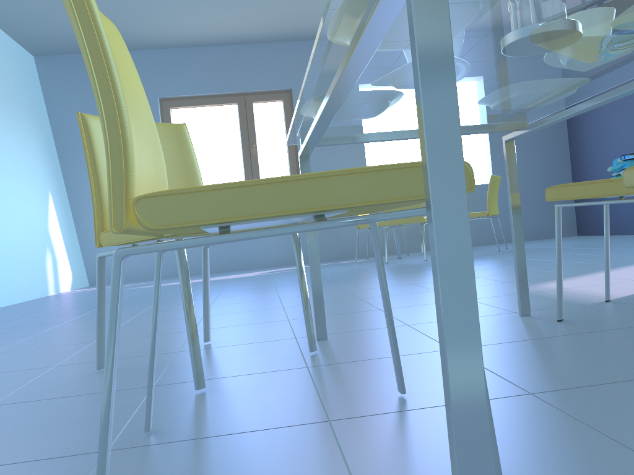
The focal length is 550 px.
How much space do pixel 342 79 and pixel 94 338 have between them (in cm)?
164

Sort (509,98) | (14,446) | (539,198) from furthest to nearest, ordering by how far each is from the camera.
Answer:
(539,198), (509,98), (14,446)

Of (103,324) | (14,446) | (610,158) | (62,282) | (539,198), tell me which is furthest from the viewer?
(539,198)

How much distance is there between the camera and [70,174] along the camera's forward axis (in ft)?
19.3

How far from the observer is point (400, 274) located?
3589 mm

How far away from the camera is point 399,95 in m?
1.13

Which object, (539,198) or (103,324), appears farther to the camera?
(539,198)

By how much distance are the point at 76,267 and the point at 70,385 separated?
468 centimetres

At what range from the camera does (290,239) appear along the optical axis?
6138 mm

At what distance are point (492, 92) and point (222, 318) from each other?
1.50 metres

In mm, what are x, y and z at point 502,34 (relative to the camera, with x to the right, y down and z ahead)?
(276, -302, 816)

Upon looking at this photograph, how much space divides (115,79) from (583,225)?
21.8 feet

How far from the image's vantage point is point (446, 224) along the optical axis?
1.49 feet

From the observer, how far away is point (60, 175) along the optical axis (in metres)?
5.83

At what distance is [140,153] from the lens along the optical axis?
2.46ft

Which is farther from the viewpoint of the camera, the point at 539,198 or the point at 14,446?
the point at 539,198

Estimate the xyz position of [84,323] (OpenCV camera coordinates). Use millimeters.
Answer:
(-1087, 404, 2568)

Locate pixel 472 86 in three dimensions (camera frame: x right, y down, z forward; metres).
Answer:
(0.31, -0.31, 1.11)

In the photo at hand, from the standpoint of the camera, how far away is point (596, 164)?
19.8 ft

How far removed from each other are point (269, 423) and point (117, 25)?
528cm

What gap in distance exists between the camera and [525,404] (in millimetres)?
896

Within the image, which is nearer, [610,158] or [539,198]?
[610,158]

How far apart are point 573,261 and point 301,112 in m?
2.68
